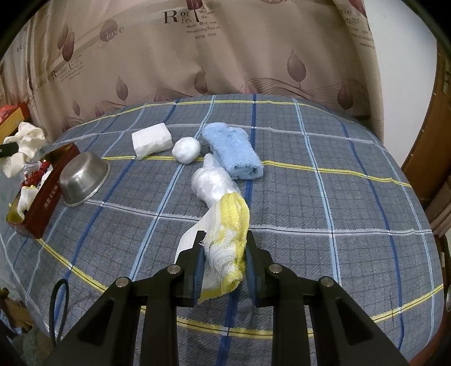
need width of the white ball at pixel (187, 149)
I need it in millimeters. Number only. 42
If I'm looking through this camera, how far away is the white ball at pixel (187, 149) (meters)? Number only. 0.247
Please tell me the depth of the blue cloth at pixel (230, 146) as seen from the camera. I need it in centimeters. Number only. 22.5
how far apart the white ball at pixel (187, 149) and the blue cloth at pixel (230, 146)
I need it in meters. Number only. 0.067
